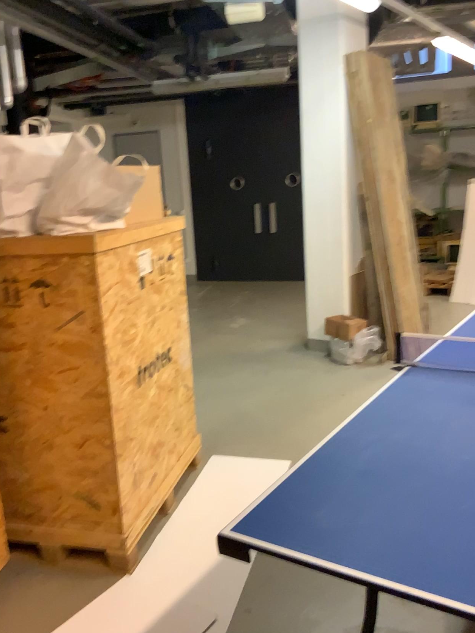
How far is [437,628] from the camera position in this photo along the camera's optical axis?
81.9 inches

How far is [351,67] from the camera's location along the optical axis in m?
4.81

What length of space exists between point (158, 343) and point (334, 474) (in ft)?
4.70

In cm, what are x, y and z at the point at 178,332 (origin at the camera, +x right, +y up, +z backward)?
(-30, -8, -311)

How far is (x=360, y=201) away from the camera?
16.2 feet

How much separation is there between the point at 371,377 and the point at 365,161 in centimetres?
171

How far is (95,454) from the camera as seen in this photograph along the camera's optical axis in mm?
2397

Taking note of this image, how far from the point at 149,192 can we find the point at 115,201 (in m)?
0.61

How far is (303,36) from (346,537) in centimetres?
451

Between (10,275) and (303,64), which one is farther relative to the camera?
(303,64)

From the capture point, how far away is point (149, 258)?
282 cm

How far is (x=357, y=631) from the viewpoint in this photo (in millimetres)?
2089

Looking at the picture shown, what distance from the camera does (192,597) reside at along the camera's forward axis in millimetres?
2314

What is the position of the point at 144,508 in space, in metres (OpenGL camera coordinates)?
(-0.43, -0.87, -2.78)

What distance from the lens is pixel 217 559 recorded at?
2515mm

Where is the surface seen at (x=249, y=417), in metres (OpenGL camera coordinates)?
(0.08, -0.67, -4.06)

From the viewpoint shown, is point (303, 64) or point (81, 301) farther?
point (303, 64)

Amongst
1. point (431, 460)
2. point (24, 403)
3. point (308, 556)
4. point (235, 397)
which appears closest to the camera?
point (308, 556)

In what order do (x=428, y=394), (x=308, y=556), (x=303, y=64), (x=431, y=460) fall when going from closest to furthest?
(x=308, y=556)
(x=431, y=460)
(x=428, y=394)
(x=303, y=64)

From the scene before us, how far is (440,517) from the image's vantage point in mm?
1412

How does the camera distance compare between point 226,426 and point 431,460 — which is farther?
point 226,426

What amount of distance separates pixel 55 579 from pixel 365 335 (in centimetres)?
318

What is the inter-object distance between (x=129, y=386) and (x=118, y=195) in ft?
2.70
